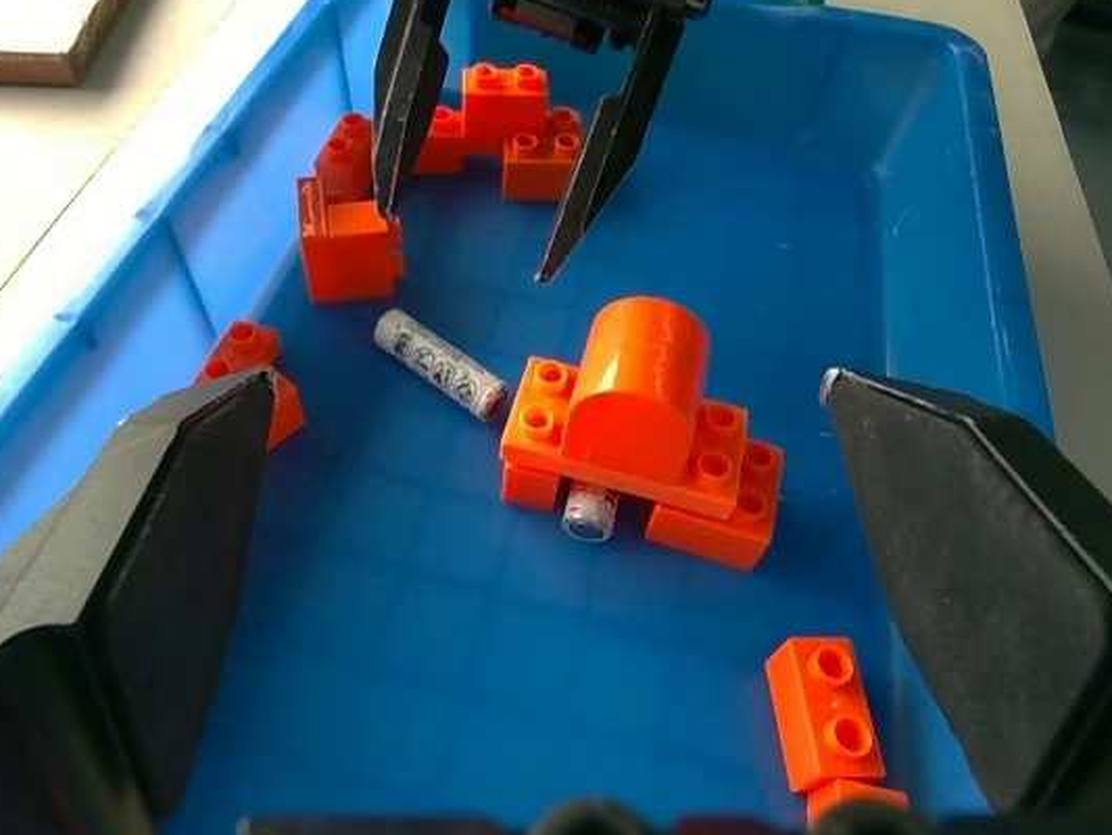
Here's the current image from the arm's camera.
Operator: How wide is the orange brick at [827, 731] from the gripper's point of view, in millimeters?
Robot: About 20 mm, judging by the image.
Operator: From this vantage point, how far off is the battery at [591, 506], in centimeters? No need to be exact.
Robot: That's 21 cm.
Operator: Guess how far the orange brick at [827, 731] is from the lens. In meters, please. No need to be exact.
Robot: That's 0.17 m.
